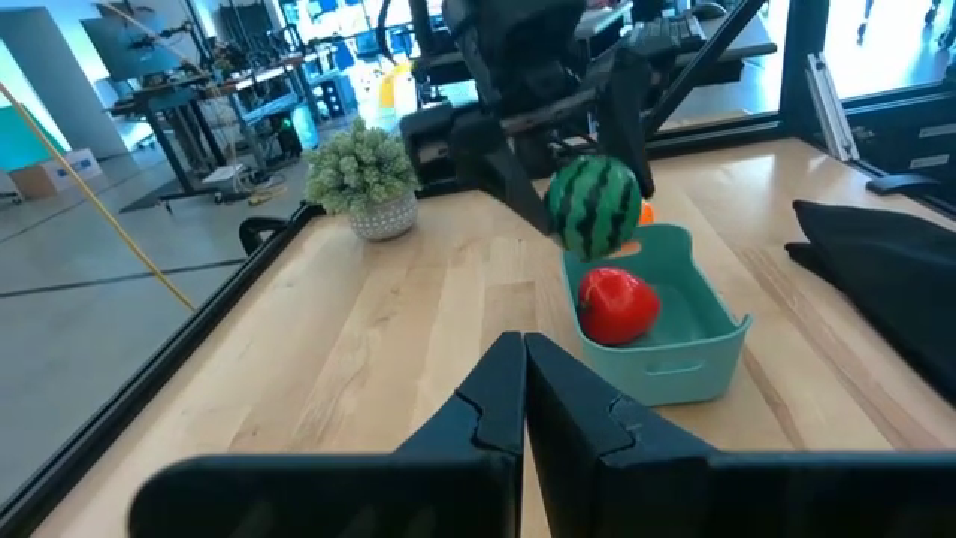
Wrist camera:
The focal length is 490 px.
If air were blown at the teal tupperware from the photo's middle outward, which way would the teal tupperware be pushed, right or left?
right

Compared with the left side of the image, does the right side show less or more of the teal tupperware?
more

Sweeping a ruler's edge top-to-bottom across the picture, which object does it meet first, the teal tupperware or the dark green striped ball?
the dark green striped ball

